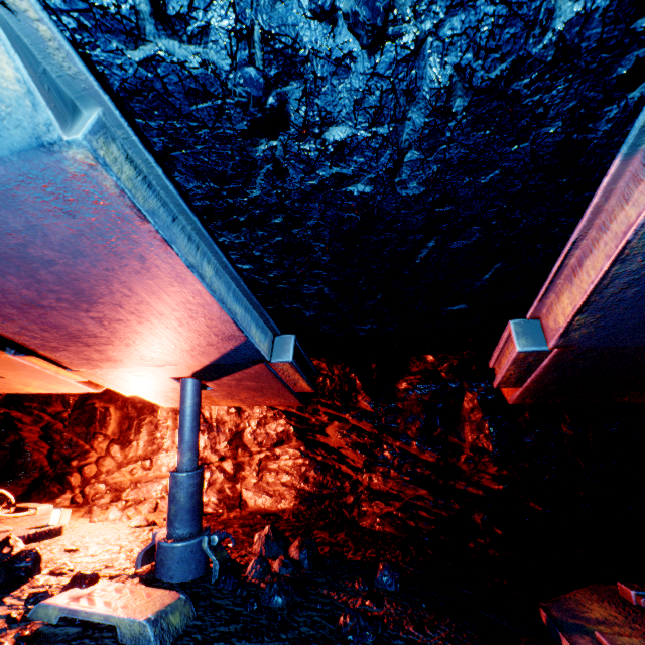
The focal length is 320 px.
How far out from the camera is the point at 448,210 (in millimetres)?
1444

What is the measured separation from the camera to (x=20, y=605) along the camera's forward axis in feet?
6.27

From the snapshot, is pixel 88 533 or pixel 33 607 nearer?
pixel 33 607

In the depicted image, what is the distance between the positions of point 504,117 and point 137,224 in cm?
138

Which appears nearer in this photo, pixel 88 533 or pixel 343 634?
pixel 343 634

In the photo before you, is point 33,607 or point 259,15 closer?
point 259,15

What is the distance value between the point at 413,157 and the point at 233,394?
239 cm

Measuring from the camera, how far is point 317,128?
119 cm

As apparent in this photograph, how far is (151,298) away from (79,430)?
5438 millimetres

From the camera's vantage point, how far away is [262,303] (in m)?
2.11

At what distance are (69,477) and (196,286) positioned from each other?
17.2ft

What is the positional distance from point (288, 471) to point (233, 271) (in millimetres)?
3753

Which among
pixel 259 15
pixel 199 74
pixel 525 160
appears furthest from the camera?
pixel 525 160

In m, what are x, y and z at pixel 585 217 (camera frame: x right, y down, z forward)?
(1.05, -0.42, 1.29)

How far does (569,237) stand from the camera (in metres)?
1.52

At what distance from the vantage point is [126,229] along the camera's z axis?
4.13 feet

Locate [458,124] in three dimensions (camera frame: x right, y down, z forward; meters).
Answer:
(0.48, -0.70, 1.14)

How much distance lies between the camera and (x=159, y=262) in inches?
55.5

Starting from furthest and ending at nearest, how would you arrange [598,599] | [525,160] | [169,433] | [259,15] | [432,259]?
[169,433] > [598,599] > [432,259] > [525,160] > [259,15]

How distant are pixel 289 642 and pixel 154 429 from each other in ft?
13.6

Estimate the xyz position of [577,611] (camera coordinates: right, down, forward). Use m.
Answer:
(1.69, 1.91, 2.13)

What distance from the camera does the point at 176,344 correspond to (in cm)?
207

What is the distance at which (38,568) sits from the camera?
7.64ft
